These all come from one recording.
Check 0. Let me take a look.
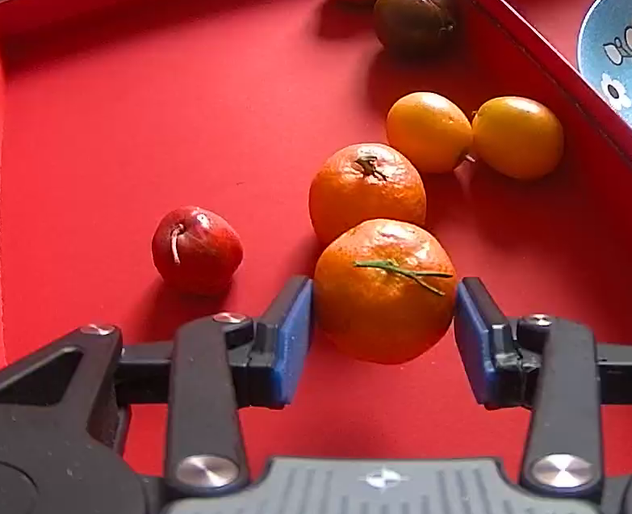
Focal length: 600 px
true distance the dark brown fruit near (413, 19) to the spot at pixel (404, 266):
0.158 m
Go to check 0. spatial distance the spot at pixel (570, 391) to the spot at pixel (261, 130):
0.202 m
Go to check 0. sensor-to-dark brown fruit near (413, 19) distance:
0.258 m
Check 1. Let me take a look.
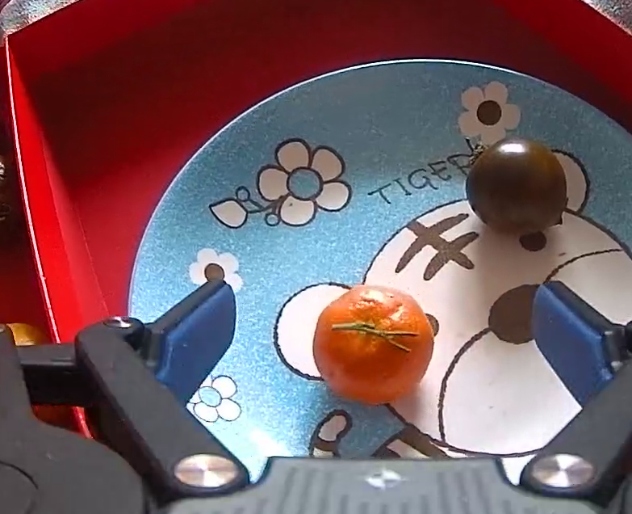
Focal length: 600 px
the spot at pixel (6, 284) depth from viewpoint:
0.227 m
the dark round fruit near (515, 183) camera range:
0.210 m
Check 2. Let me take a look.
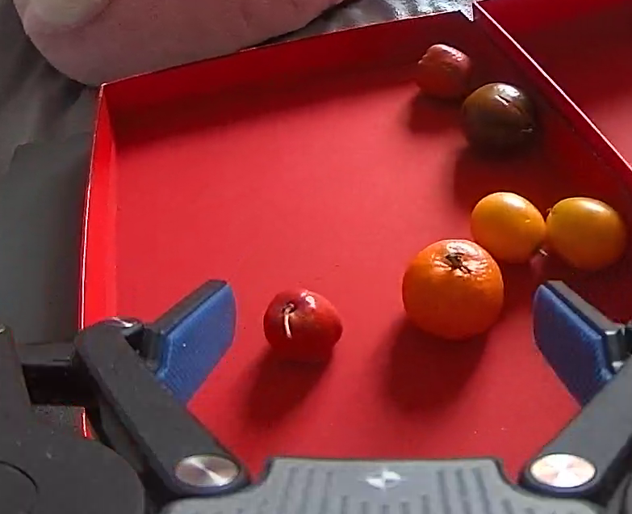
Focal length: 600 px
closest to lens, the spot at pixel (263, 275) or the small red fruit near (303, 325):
The small red fruit near (303, 325)
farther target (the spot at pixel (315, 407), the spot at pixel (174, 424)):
The spot at pixel (315, 407)
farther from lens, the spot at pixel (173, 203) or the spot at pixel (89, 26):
The spot at pixel (89, 26)
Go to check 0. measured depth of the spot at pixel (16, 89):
0.286 m
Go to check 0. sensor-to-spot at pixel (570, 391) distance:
0.080 m
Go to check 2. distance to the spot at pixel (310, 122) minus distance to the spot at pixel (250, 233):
0.048 m
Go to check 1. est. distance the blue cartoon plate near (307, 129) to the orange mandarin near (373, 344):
0.110 m
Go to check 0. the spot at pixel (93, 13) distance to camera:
0.314 m
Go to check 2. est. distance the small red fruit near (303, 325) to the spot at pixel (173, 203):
0.123 m
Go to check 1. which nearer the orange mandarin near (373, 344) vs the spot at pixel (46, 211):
The orange mandarin near (373, 344)
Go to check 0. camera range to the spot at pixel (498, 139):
0.220 m
